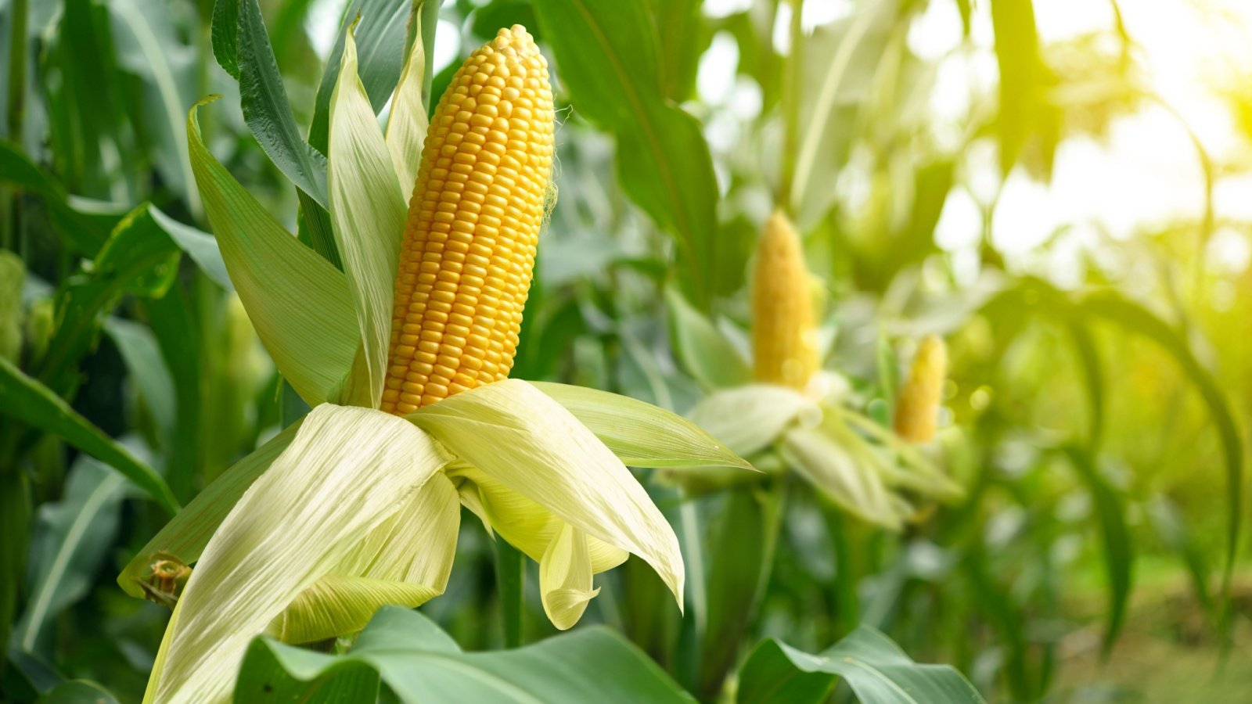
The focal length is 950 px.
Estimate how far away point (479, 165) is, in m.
0.407
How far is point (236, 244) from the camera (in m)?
0.391
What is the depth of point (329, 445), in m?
0.354
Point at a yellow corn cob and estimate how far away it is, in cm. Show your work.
Position in the image: (473, 224)
Edges: (431, 401), (517, 25)
Span in the image = √((517 − 431)² + (401 − 25)²) = 386 px
True span ≈ 16.8 cm
Distance from the camera = focal length × true span ÷ span in the image = 950 × 16.8 ÷ 386 = 41.3 cm
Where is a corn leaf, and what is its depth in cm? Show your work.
Position in the image: (461, 672)
Edges: (247, 664), (690, 698)
Span in the image = √((690 − 247)² + (698 − 664)²) = 444 px
True span ≈ 16.0 cm
Distance from the camera = focal length × true span ÷ span in the image = 950 × 16.0 ÷ 444 = 34.2 cm
